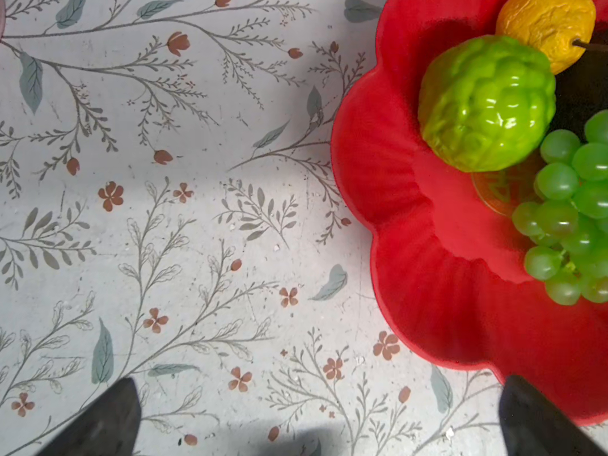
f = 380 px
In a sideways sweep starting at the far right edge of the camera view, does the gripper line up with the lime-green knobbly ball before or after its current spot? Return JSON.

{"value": "before"}

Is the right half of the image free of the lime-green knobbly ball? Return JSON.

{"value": "no"}

